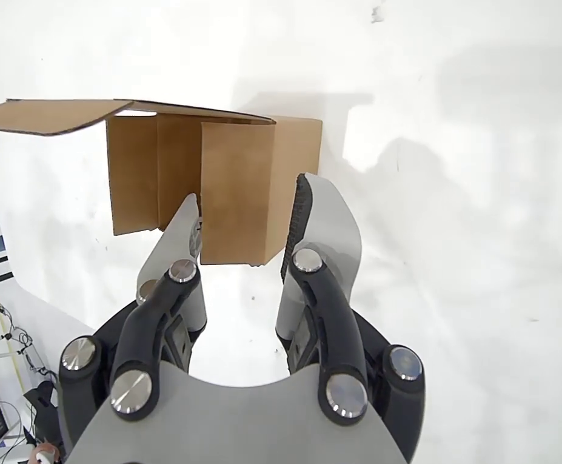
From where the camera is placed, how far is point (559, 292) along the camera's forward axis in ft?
0.575

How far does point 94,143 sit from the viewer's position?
12.46 inches

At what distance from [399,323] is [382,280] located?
0.034 m

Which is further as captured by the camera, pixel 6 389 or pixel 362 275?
pixel 6 389

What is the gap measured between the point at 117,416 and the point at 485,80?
0.691 feet

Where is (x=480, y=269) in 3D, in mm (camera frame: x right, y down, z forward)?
(123, 23, 191)

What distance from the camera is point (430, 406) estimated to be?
236mm

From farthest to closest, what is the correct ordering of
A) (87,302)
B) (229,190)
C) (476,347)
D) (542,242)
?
1. (87,302)
2. (476,347)
3. (542,242)
4. (229,190)

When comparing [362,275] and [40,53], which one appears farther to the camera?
[40,53]

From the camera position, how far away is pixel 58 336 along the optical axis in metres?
1.839

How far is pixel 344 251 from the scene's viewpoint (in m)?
0.099

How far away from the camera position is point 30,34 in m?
0.310

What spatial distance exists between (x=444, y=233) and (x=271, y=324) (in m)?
0.167

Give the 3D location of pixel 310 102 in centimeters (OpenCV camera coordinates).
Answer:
(2.0, -9.3, 20.0)

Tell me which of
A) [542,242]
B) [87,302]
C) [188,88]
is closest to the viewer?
[542,242]

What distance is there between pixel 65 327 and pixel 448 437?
2175mm

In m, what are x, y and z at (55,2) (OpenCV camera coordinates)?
(-0.270, -0.270, 0.276)

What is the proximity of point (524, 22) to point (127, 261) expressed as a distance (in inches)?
16.20

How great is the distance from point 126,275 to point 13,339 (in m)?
2.629

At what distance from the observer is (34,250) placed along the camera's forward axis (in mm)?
454

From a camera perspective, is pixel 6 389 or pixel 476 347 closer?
pixel 476 347

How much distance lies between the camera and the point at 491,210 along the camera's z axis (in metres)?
0.176

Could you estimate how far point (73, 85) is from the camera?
0.992 feet
